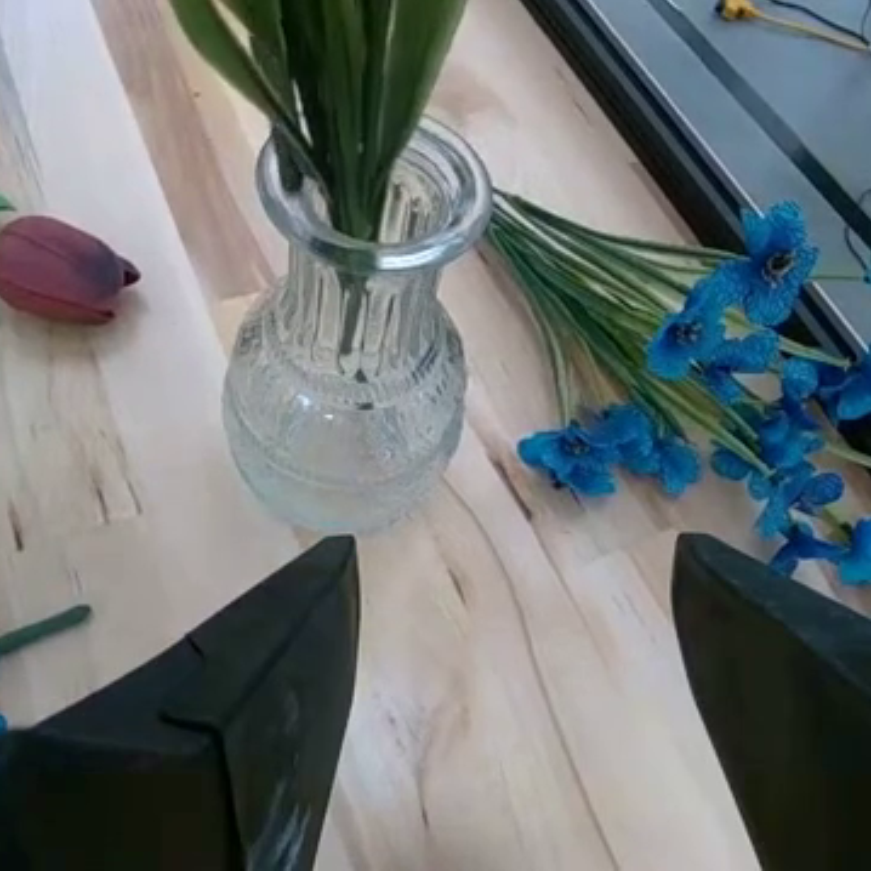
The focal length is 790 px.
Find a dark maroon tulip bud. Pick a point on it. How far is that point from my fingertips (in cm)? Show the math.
Where the fingertips would meet: at (520, 572), depth ≈ 10.9 cm
Dark maroon tulip bud: at (59, 275), depth ≈ 27.5 cm
Forward = object depth - fingertip depth = 27.5 - 10.9 = 16.6 cm
Right of the fingertips ≈ -14.6 cm
Down from the fingertips ≈ -7.6 cm
Total distance = √(forward² + right² + down²) = √(16.6² + (-14.6)² + (-7.6)²) = 23.4 cm
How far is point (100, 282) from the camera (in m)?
0.281
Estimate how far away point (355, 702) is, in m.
0.244
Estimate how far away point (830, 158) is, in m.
1.897
